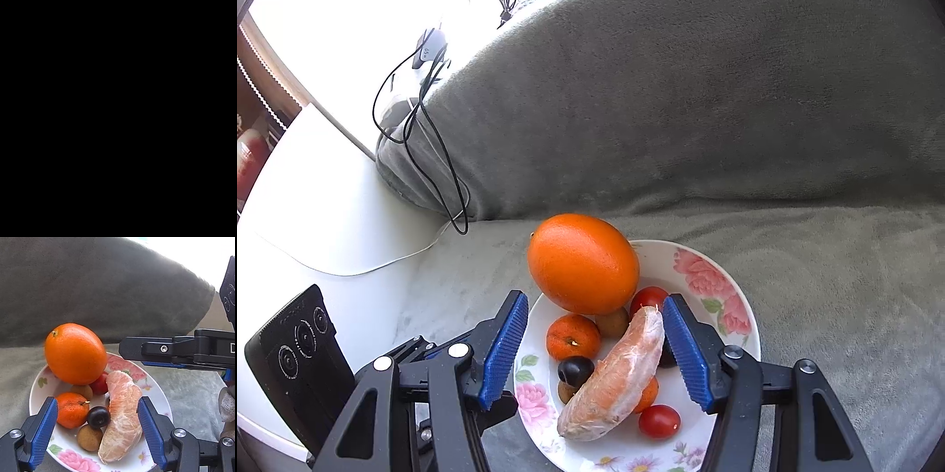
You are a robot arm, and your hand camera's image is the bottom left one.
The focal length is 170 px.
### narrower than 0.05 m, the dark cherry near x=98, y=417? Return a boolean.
true

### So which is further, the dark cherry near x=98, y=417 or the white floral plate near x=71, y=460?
the dark cherry

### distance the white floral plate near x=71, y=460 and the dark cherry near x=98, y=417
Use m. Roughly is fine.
around 0.05 m

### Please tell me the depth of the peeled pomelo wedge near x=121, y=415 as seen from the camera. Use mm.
around 159 mm

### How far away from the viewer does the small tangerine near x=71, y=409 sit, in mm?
around 162 mm

